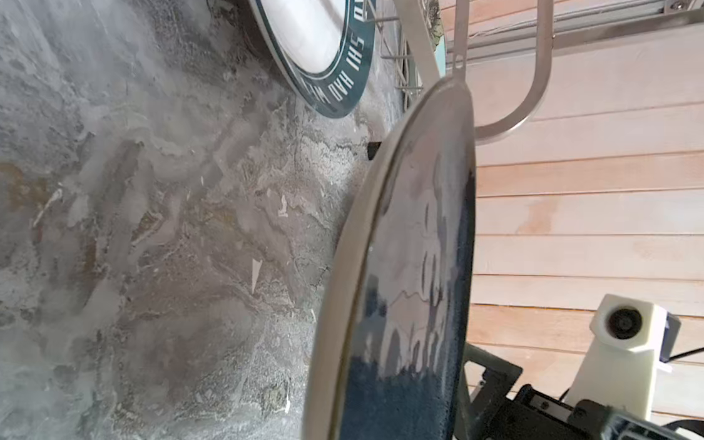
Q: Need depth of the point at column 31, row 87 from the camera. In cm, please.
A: Somewhere near 12.8 cm.
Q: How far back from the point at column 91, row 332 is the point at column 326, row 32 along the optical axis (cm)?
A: 17.8 cm, approximately.
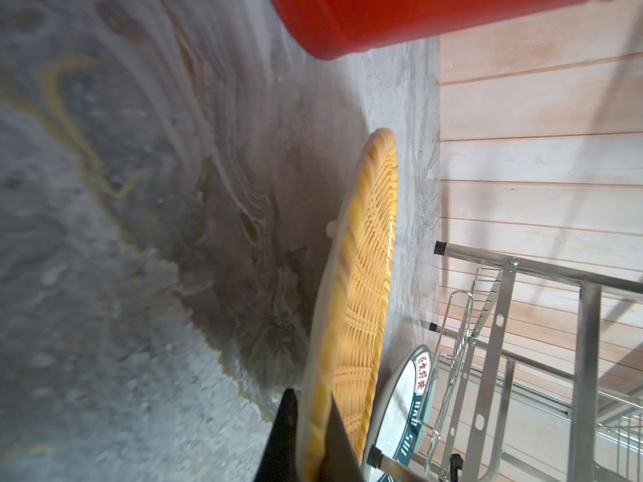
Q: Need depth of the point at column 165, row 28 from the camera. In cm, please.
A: Somewhere near 7.2 cm.
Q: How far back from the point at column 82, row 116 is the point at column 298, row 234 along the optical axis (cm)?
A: 7.7 cm, approximately.
